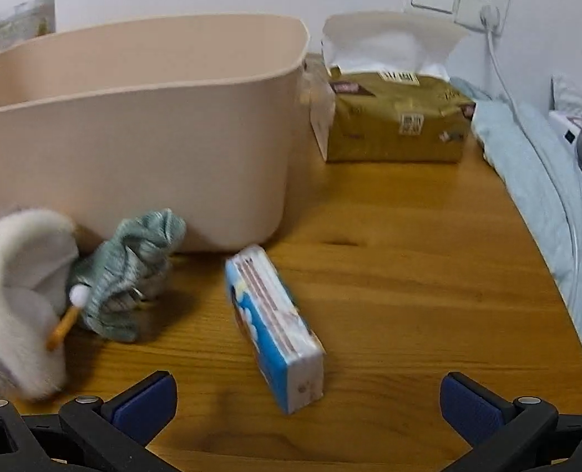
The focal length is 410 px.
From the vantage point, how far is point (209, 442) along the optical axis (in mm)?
171

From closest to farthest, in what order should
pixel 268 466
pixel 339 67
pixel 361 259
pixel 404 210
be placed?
pixel 268 466 < pixel 361 259 < pixel 404 210 < pixel 339 67

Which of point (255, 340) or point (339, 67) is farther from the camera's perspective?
point (339, 67)

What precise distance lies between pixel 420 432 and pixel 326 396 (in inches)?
1.97

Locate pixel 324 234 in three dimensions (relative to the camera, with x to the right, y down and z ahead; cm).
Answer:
(2.3, -0.1, 28.5)

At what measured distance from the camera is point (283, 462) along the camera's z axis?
16.5cm

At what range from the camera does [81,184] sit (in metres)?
0.209

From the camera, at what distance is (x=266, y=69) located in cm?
35.3

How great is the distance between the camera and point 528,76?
0.624 meters

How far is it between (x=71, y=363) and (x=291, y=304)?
0.130m

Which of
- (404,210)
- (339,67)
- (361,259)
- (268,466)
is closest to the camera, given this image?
(268,466)

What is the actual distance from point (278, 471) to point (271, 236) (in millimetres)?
158

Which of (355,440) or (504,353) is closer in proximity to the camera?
(355,440)

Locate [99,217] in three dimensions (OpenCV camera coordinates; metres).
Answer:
(-0.114, -0.013, 0.228)

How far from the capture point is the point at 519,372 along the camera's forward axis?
200mm

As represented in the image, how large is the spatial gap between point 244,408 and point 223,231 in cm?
10.3

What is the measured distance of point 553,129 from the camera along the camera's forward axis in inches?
17.99

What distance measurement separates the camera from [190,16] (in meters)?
0.331

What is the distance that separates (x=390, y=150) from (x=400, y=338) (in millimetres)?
190

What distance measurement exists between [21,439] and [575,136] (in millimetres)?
582

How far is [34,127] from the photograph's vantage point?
0.590 feet

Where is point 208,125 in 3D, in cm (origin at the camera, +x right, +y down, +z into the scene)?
(-3.9, -5.3, 19.1)

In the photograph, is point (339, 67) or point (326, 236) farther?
point (339, 67)
